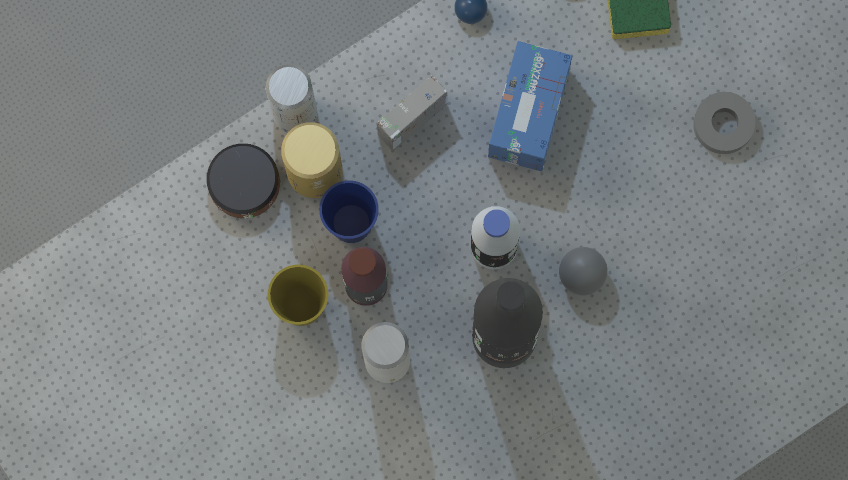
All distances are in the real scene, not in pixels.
[request] how far is it the spot at pixel 713,261 to the spot at pixel 512,345
[reply] around 0.33 metres
[request] Give me the range from the camera to the ball located at 583,271.
[reply] around 3.02 metres
[request] camera to the spot at pixel 227,212 distance pls
[reply] around 3.07 metres
